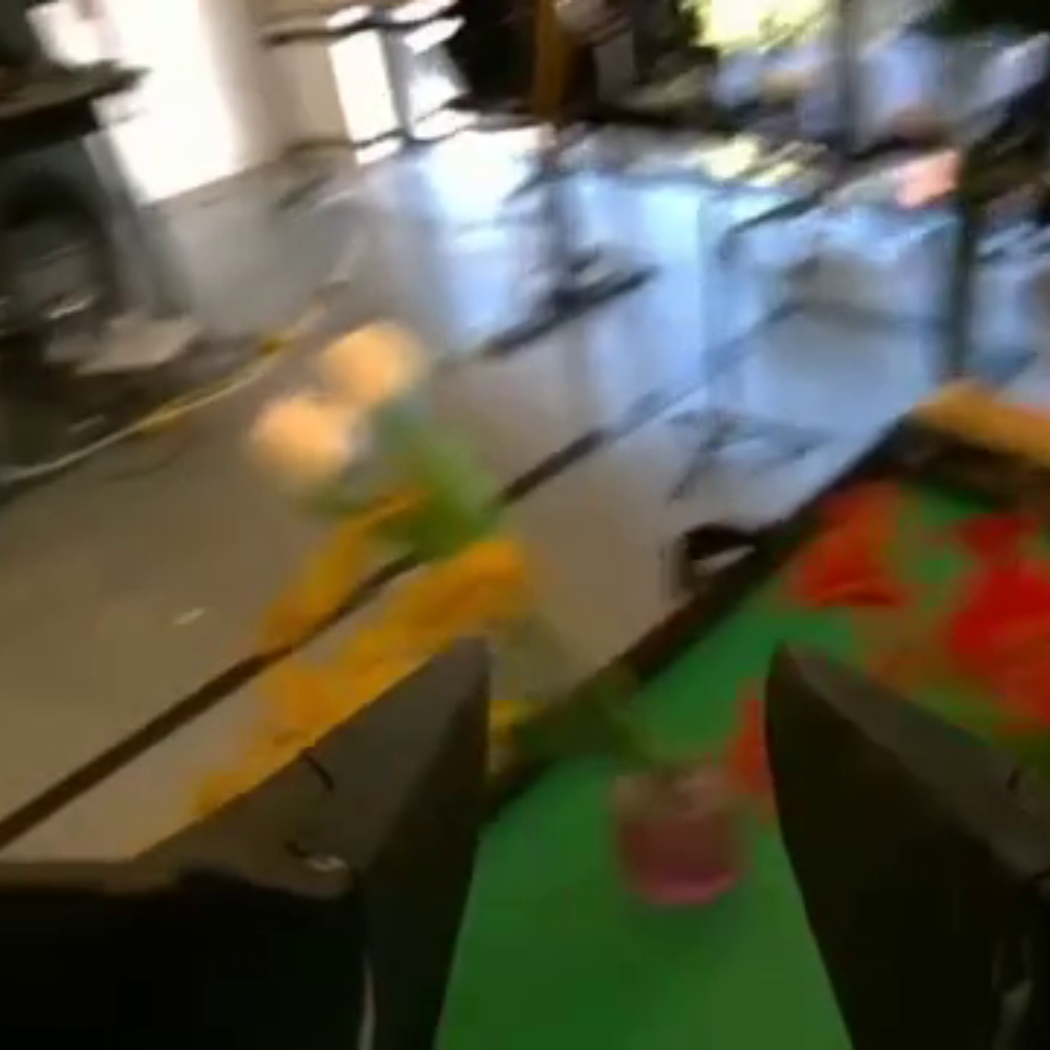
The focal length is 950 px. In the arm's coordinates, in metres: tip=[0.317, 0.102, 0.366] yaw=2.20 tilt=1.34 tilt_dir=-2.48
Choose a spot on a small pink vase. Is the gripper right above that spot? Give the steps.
Small pink vase: pixel (678, 815)
Spot straight below the gripper: below the image
Gap right in the image ~ 0.026 m
Gap up in the image ~ 0.222 m
Image right, in the arm's axes = (cos(yaw), sin(yaw)) = (cos(2.20), sin(2.20)) = (-0.589, 0.808)
Image up, in the arm's axes = (-sin(yaw), cos(yaw)) = (-0.808, -0.589)
Move = gap right * image right + gap up * image up = 0.026 * (-0.589, 0.808) + 0.222 * (-0.808, -0.589) = (-0.195, -0.110) m
Target = tip + move = (0.317, 0.102) + (-0.195, -0.110) = (0.122, -0.008) m
Length of the move = sqrt((-0.195)**2 + (-0.110)**2) = 0.224 m
Lined up (within 0.02 m)? 0.224 >= 0.02, so no
